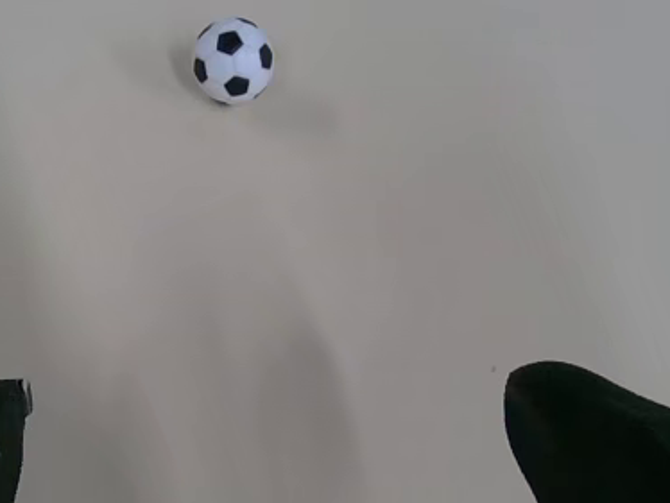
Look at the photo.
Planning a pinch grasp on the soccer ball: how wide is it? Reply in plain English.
The width across the soccer ball works out to 20 mm.
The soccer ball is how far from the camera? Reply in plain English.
The depth of the soccer ball is 181 mm.
